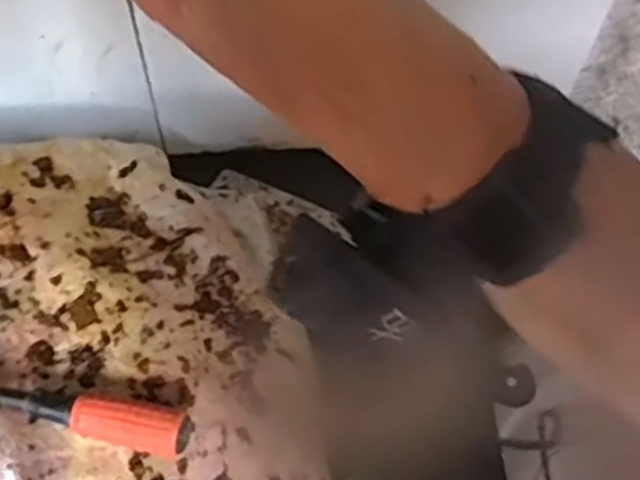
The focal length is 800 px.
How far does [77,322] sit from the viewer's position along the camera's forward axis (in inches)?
17.68

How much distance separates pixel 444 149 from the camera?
0.690 ft

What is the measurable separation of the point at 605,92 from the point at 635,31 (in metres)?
0.078

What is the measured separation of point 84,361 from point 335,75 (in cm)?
29.1

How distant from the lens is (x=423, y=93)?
20.1 cm

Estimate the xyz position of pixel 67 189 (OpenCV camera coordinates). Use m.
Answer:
(-0.162, -0.032, 0.512)

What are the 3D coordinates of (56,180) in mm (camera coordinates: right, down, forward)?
(-169, -38, 515)

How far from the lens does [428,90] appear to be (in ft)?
0.659

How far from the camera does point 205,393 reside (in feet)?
1.418

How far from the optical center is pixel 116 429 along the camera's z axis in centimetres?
39.4

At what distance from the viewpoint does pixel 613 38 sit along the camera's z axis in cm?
60.9

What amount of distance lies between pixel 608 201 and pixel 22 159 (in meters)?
0.405

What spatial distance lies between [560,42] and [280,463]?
0.374m

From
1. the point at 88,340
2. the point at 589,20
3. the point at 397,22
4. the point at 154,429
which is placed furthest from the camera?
the point at 589,20

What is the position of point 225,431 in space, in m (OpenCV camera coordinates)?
(-0.050, 0.101, 0.422)

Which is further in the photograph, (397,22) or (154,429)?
(154,429)

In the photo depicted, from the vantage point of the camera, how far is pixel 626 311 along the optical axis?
251 mm

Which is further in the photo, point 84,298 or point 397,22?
point 84,298

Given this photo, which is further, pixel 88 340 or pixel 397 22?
pixel 88 340

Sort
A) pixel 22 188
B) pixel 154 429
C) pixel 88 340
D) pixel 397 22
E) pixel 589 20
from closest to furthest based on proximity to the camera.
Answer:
pixel 397 22, pixel 154 429, pixel 88 340, pixel 22 188, pixel 589 20

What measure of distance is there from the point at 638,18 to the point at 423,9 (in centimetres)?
46.4

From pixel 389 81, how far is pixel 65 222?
13.81 inches

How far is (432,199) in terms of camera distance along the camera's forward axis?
22.5cm
